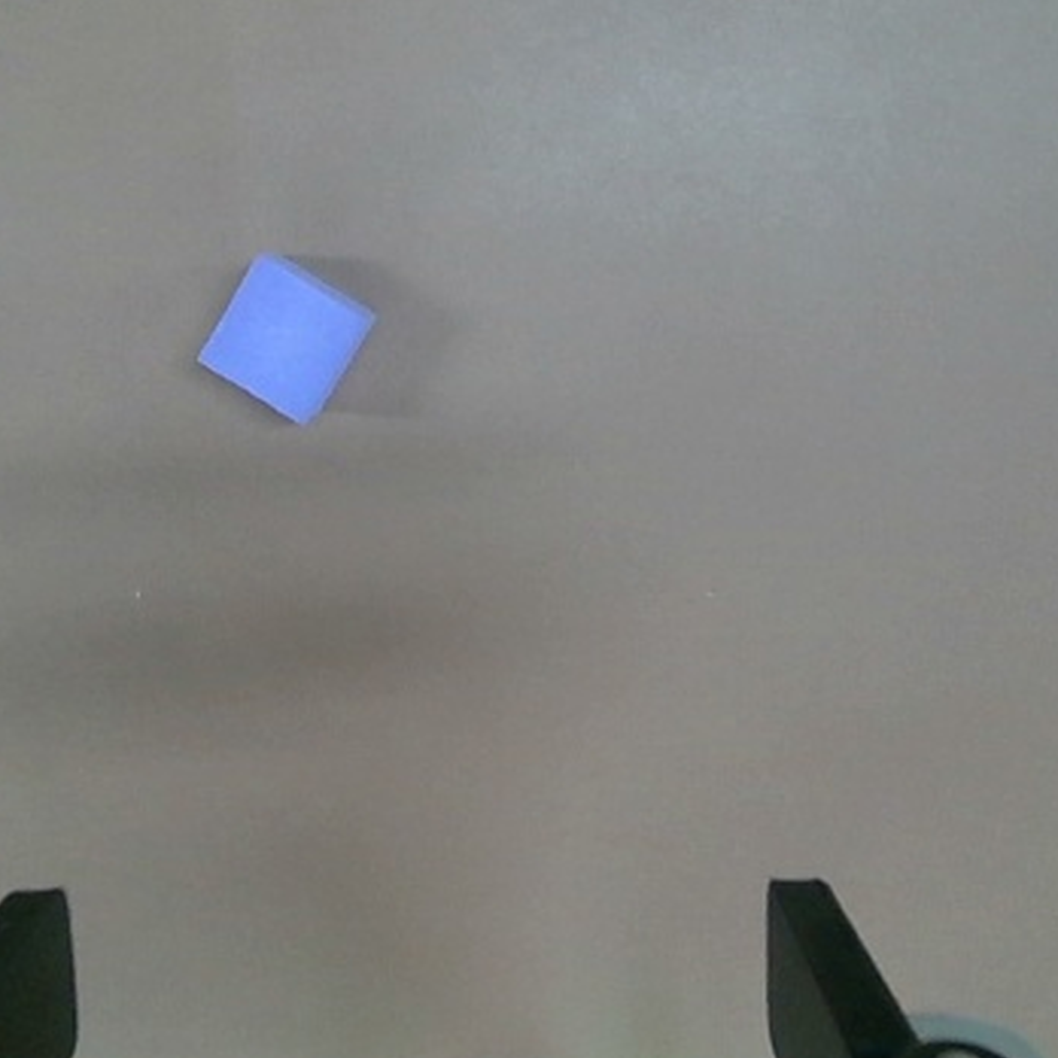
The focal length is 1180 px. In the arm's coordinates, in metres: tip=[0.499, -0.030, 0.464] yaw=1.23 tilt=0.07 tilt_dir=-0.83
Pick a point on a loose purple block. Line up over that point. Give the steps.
Loose purple block: pixel (284, 335)
Where the gripper would land: (499, 432)
Offset right in the picture ≈ -0.100 m
Offset up in the picture ≈ 0.056 m
Picture right, in the arm's axes = (cos(yaw), sin(yaw)) = (cos(1.23), sin(1.23)) = (0.334, 0.942)
Picture up, in the arm's axes = (-sin(yaw), cos(yaw)) = (-0.942, 0.334)
Move = offset right × picture right + offset up × picture up = -0.100 × (0.334, 0.942) + 0.056 × (-0.942, 0.334) = (-0.086, -0.075) m
Goal = tip + move = (0.499, -0.030) + (-0.086, -0.075) = (0.413, -0.105) m
Distance to move = √((-0.086)² + (-0.075)²) = 0.114 m
Lined up already (within 0.02 m)? 0.114 ≥ 0.02, so no
